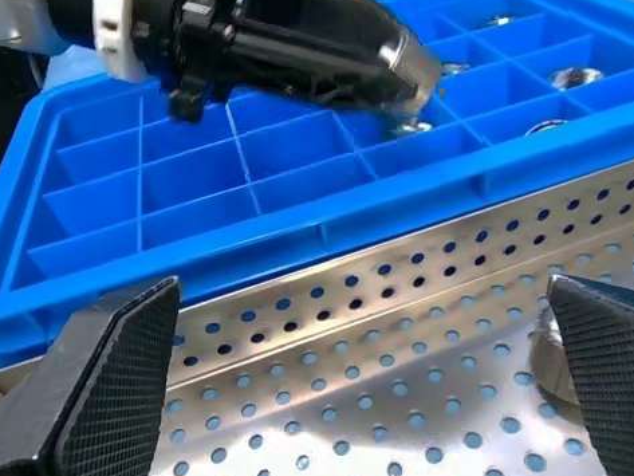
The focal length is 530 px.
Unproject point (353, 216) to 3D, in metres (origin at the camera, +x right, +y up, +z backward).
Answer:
(0.015, 0.009, -0.217)

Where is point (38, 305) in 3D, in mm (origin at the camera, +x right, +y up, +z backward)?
(-105, -25, -196)

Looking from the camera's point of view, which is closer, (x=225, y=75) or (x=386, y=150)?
(x=225, y=75)

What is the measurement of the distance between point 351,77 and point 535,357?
122mm

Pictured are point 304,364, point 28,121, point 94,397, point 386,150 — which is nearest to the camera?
point 94,397

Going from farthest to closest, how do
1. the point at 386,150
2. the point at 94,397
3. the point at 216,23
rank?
the point at 386,150, the point at 216,23, the point at 94,397

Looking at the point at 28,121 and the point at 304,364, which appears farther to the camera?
the point at 28,121

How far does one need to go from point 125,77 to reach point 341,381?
145 millimetres

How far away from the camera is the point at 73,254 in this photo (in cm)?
25.4

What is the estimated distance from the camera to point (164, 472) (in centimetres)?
20.0

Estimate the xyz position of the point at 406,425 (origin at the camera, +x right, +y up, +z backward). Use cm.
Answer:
(3.4, -7.1, -20.0)

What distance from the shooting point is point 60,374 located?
0.066 meters

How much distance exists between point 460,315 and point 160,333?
0.557ft

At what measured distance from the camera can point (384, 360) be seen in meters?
0.223

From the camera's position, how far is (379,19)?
19.6 cm

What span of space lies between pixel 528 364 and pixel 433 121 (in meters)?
0.147

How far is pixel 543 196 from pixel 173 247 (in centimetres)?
15.6

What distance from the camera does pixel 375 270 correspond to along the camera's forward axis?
0.224m

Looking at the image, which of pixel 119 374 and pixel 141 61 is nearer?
pixel 119 374

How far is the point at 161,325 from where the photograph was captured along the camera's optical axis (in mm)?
91

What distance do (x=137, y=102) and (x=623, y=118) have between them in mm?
295

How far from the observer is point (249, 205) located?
0.877 ft

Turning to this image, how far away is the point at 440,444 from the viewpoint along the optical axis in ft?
0.629
